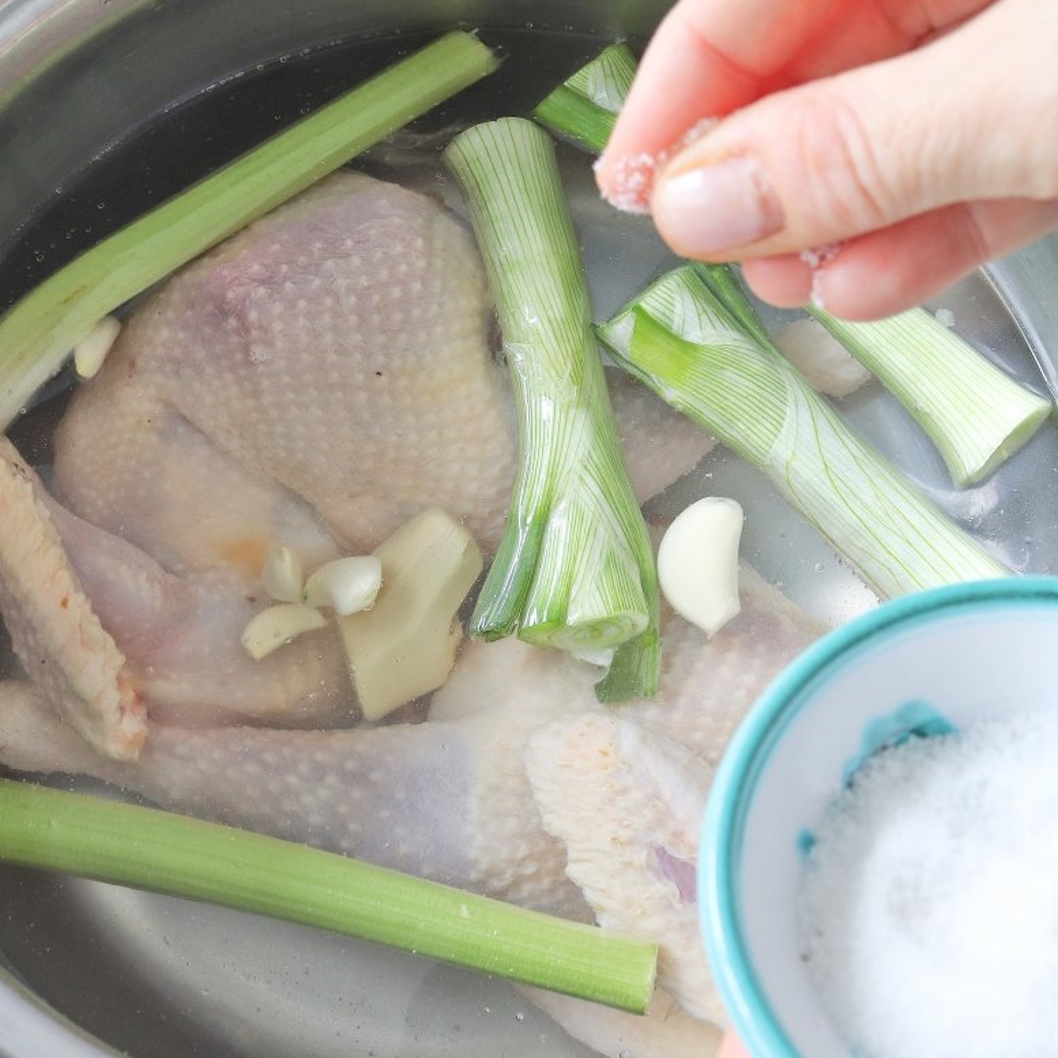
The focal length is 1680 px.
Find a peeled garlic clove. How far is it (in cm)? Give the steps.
Pixel: (703, 561)
Opposite edges: (699, 625), (707, 499)
Span in the image = √((707 − 699)² + (625 − 499)²) = 126 px
Actual span ≈ 2.5 cm
Depth = focal length × actual span ÷ span in the image = 1680 × 2.5 ÷ 126 = 33.3 cm
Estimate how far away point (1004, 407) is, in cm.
34.3
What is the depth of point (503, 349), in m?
0.34
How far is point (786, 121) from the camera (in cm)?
24.2
